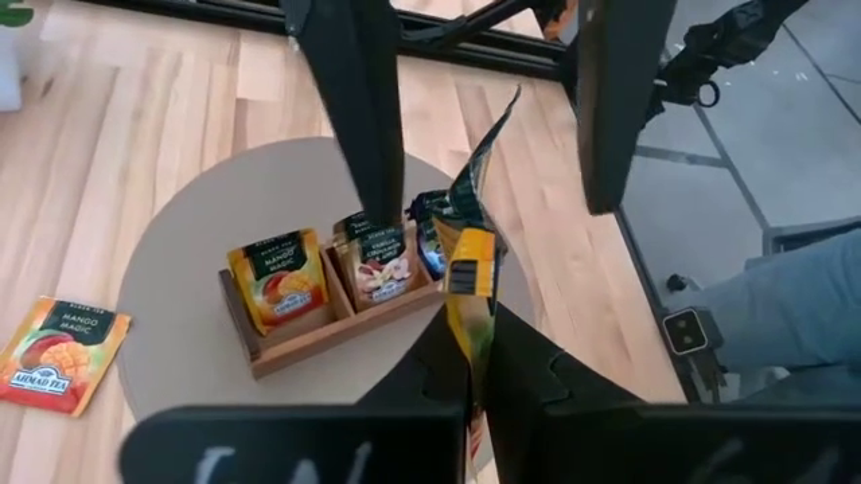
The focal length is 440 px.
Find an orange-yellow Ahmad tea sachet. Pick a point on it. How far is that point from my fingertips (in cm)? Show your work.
Where the fingertips would meet: at (474, 322), depth ≈ 11.0 cm
Orange-yellow Ahmad tea sachet: at (70, 335), depth ≈ 32.1 cm
Ahead = object depth - fingertip depth = 32.1 - 11.0 = 21.1 cm
Right of the fingertips ≈ -28.1 cm
Down from the fingertips ≈ 4.8 cm
Straight-line distance = sqrt(ahead^2 + right^2 + down^2) = sqrt(21.1^2 + (-28.1)^2 + 4.8^2) = 35.5 cm
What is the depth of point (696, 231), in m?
1.98
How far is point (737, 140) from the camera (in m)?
2.49
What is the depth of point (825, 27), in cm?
356.4
